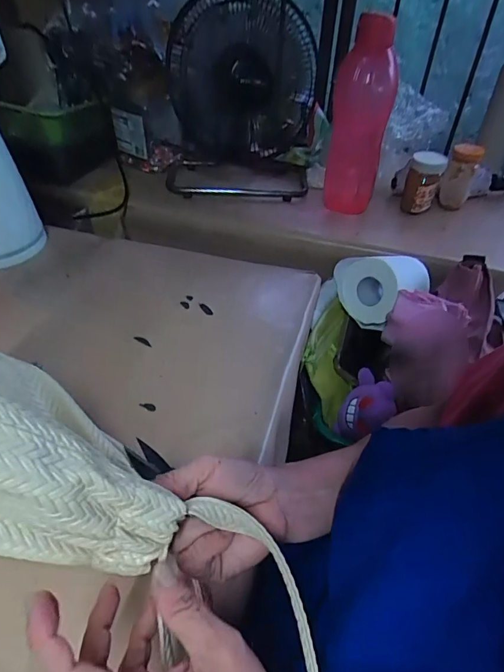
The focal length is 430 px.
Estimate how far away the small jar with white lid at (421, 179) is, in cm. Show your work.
Opposite edges: (433, 151), (409, 214)
Physical size ≈ 13.3 cm
Size in pixels = √((433 − 409)² + (214 − 151)²) = 67 px
Distance from the camera = focal length × physical size / size in pixels = 430 × 13.3 / 67 = 85.4 cm
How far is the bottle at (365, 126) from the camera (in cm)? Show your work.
Opposite edges: (381, 13), (341, 214)
Physical size ≈ 37.8 cm
Size in pixels = √((381 − 341)² + (214 − 13)²) = 205 px
Distance from the camera = focal length × physical size / size in pixels = 430 × 37.8 / 205 = 79.3 cm
